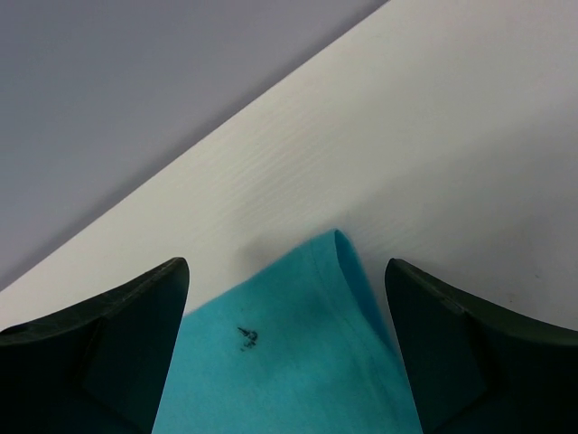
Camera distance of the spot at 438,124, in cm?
14.7 centimeters
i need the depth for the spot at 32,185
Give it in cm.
18.8 centimeters
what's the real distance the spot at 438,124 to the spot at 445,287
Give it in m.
0.074 meters
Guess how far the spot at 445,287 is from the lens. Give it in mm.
104 millimeters
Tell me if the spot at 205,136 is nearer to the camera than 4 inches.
No
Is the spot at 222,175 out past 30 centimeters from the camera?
No
